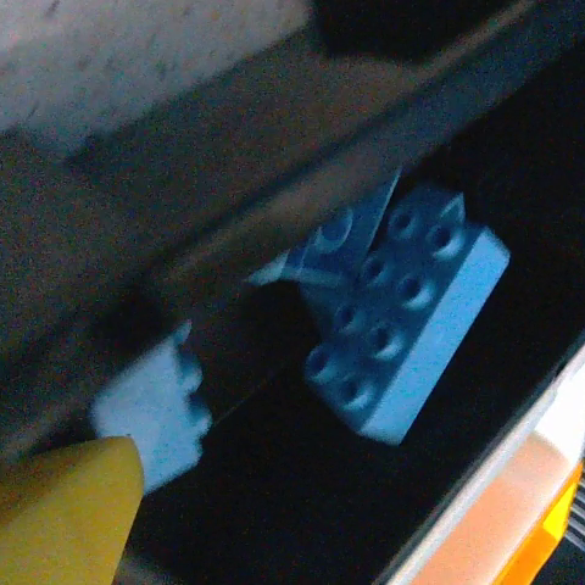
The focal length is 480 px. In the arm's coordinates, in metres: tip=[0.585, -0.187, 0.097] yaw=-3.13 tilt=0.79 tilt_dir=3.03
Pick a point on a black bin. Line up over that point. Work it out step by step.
Black bin: pixel (523, 152)
Spot straight below the gripper: (352, 455)
Offset right in the picture: about 0.086 m
Offset up in the picture: about 0.039 m
Picture right, in the arm's axes = (cos(yaw), sin(yaw)) = (cos(-3.13), sin(-3.13)) = (-1.000, -0.012)
Picture up, in the arm's axes = (-sin(yaw), cos(yaw)) = (0.012, -1.000)
Move = offset right * picture right + offset up * picture up = 0.086 * (-1.000, -0.012) + 0.039 * (0.012, -1.000) = (-0.086, -0.040) m
Target = tip + move = (0.585, -0.187) + (-0.086, -0.040) = (0.499, -0.227) m
Distance to move = sqrt((-0.086)^2 + (-0.040)^2) = 0.095 m
Lined up before the move (within 0.02 m)? 0.095 >= 0.02, so no
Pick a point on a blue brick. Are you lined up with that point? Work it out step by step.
Blue brick: pixel (407, 323)
Spot straight below the gripper: (352, 455)
Offset right in the picture: about 0.039 m
Offset up in the picture: about 0.003 m
Picture right, in the arm's axes = (cos(yaw), sin(yaw)) = (cos(-3.13), sin(-3.13)) = (-1.000, -0.012)
Picture up, in the arm's axes = (-sin(yaw), cos(yaw)) = (0.012, -1.000)
Move = offset right * picture right + offset up * picture up = 0.039 * (-1.000, -0.012) + 0.003 * (0.012, -1.000) = (-0.039, -0.003) m
Target = tip + move = (0.585, -0.187) + (-0.039, -0.003) = (0.546, -0.190) m
Distance to move = sqrt((-0.039)^2 + (-0.003)^2) = 0.039 m
Lined up (within 0.02 m)? 0.039 >= 0.02, so no
